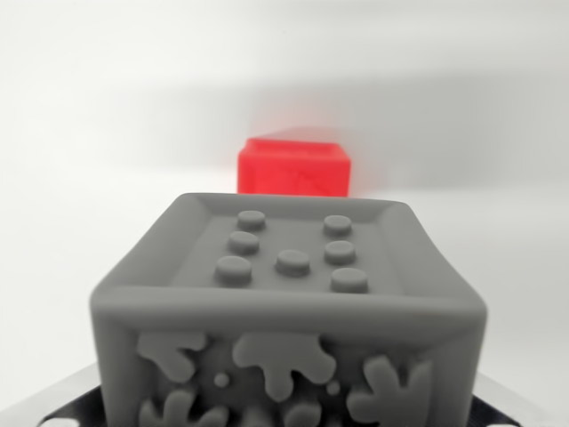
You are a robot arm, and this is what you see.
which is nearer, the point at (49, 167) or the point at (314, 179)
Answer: point at (314, 179)
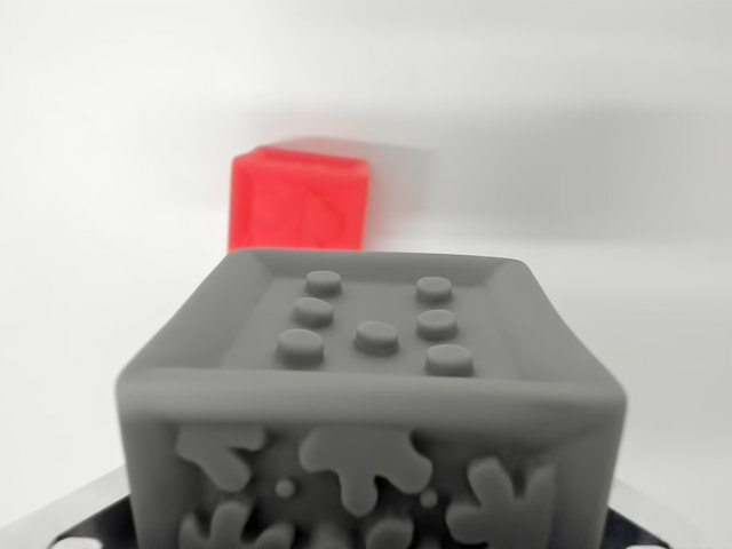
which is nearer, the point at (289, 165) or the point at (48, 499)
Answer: point at (289, 165)
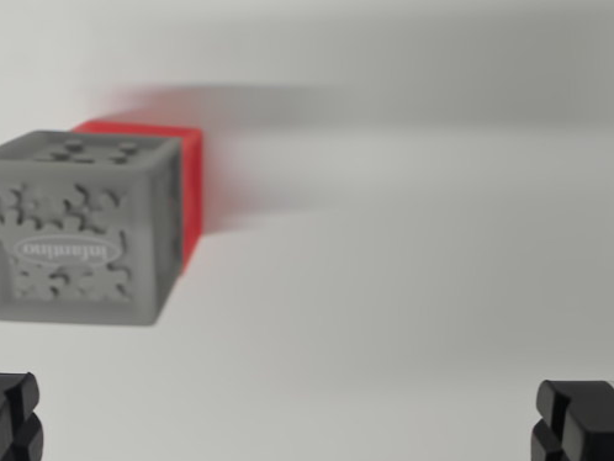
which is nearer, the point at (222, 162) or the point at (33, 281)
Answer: point at (33, 281)
